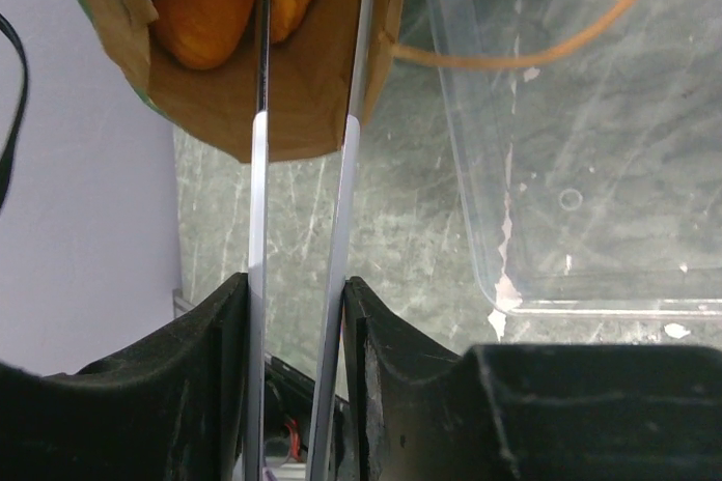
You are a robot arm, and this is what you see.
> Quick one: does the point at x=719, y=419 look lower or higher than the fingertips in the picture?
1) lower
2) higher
1)
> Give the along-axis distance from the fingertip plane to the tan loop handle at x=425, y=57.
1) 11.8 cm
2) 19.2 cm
2)
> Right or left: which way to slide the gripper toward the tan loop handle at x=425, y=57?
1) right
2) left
1)
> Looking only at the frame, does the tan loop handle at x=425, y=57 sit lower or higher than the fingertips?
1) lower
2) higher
2)
